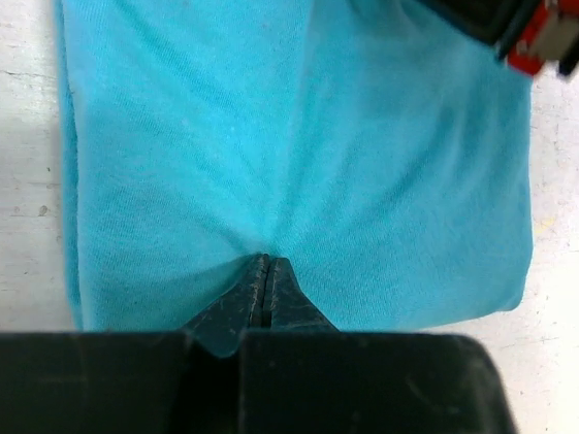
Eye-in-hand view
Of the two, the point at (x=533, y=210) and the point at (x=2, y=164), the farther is the point at (x=533, y=210).
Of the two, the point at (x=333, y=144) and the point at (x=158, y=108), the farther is the point at (x=333, y=144).
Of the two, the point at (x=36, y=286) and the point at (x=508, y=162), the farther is the point at (x=508, y=162).
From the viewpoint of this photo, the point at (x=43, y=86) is 11.7 centimeters away.
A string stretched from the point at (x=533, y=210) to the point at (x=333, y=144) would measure 13.2 centimeters.
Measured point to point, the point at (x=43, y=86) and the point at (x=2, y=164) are 2.6 centimeters apart.
